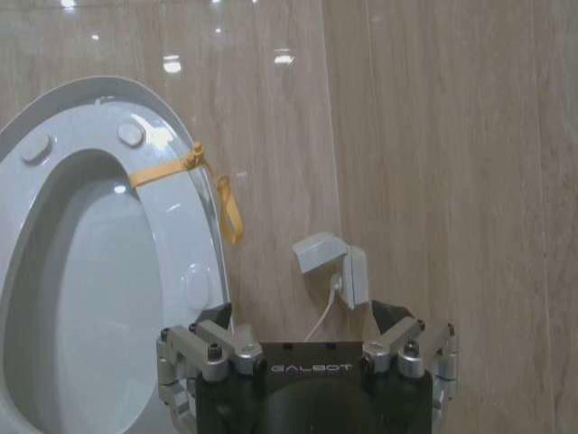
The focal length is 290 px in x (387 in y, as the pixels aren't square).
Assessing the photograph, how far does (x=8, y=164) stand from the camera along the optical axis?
406 millimetres

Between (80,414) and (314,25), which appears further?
(314,25)

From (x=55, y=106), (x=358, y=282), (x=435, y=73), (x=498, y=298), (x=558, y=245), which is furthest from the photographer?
(x=358, y=282)

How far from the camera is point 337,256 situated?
57.9 cm

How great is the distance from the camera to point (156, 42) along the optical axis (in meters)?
0.68

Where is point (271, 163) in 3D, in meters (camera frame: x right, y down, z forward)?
(-0.048, -0.102, 0.697)

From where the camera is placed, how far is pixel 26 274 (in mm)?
396

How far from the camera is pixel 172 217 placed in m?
0.38

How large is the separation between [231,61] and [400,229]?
0.49m

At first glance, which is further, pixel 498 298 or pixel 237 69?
pixel 237 69

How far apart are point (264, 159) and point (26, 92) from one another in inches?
20.79

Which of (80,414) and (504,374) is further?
(80,414)

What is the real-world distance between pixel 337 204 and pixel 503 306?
0.44m

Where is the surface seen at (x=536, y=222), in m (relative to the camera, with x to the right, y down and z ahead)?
(0.215, 0.002, 0.255)

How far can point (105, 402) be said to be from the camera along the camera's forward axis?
393mm

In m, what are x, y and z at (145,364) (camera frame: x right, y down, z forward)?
(-0.202, 0.150, 0.403)

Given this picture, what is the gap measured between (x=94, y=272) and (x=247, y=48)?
49.9 centimetres

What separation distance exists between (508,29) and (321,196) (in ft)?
1.52

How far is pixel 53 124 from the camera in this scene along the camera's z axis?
1.406 feet

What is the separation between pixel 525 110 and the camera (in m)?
0.26

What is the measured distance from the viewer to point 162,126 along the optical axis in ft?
1.43

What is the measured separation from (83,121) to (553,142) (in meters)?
0.56

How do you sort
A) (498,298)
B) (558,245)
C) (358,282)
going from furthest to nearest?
1. (358,282)
2. (498,298)
3. (558,245)
